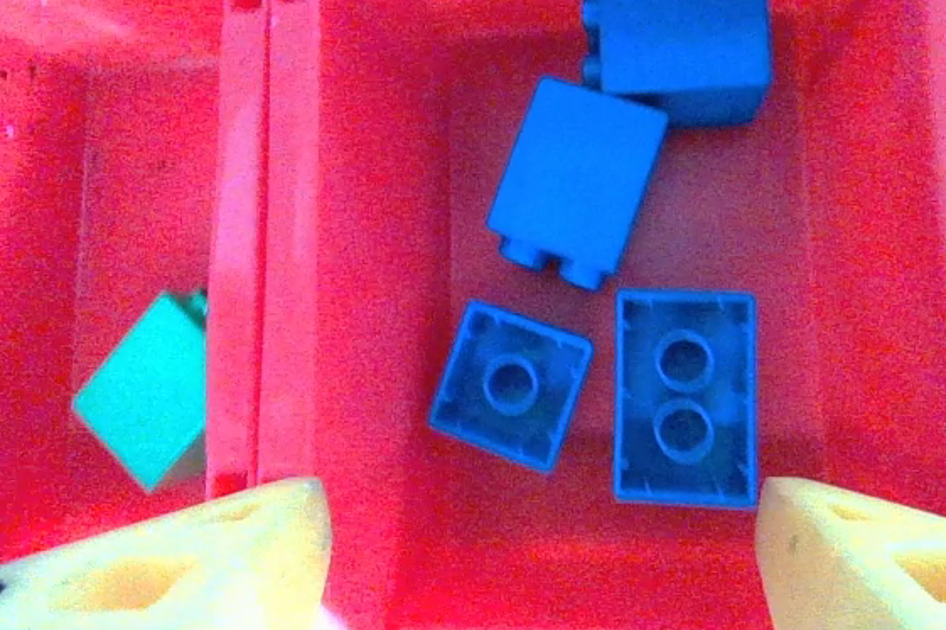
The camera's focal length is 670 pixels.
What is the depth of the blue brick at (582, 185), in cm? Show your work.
Real size ~ 3.2 cm
Opposite edges: (509, 159), (638, 205)
Size in pixels = sqrt((638 - 509)**2 + (205 - 159)**2) = 137 px
Distance from the camera = focal length * real size / size in pixels = 670 * 3.2 / 137 = 15.6 cm
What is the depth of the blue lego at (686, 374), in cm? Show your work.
Real size ~ 4.8 cm
Opposite edges: (685, 503), (687, 291)
Size in pixels = sqrt((687 - 685)**2 + (503 - 291)**2) = 212 px
Distance from the camera = focal length * real size / size in pixels = 670 * 4.8 / 212 = 15.2 cm
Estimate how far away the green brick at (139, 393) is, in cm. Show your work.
Real size ~ 4.0 cm
Opposite edges: (139, 320), (139, 482)
Size in pixels = 482 - 320 = 162 px
Distance from the camera = focal length * real size / size in pixels = 670 * 4.0 / 162 = 16.5 cm
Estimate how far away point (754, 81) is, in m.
0.15
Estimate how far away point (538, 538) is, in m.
0.18
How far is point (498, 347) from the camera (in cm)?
16.5
